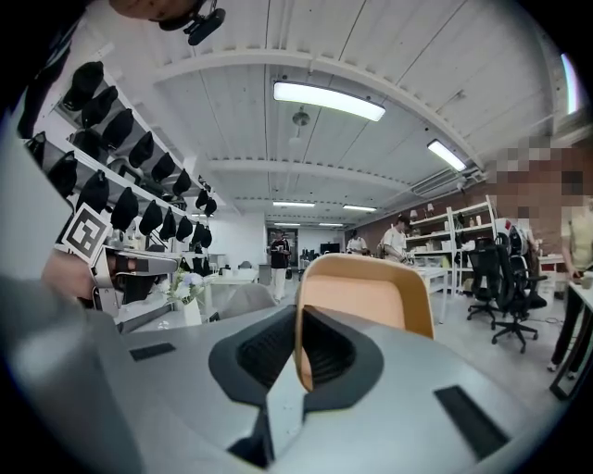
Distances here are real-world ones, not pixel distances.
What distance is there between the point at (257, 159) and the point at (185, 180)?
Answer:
1780 mm
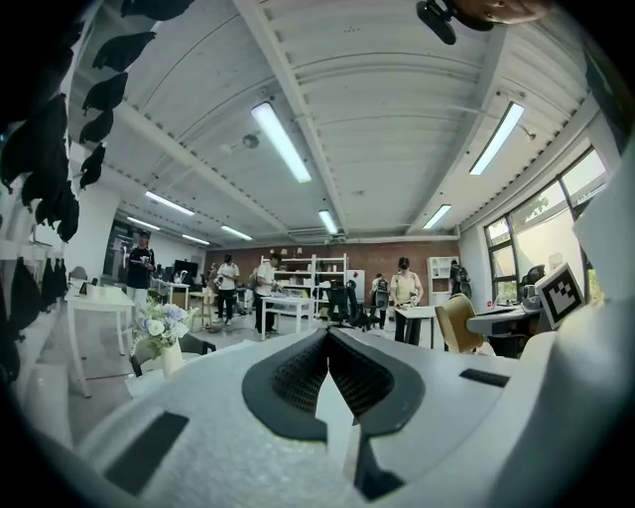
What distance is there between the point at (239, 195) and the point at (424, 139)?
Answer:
3340 mm
